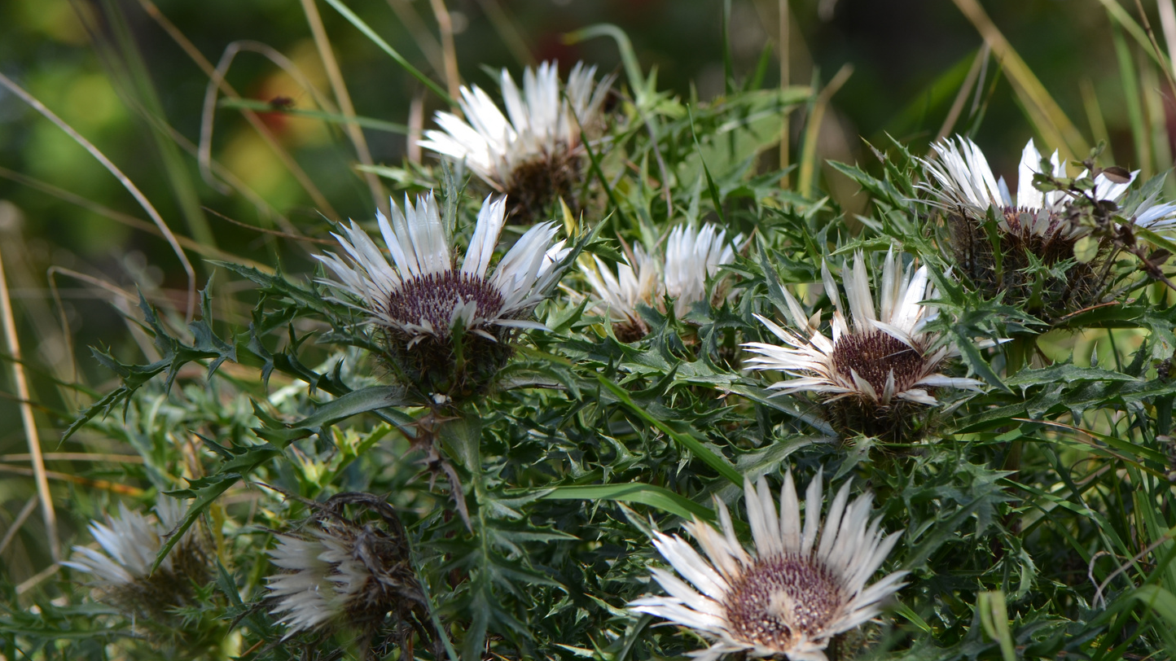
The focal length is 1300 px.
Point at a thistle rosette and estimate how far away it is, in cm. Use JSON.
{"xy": [775, 579], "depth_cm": 32.1}
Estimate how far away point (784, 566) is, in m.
0.323
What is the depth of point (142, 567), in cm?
41.0
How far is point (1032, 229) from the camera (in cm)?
35.5
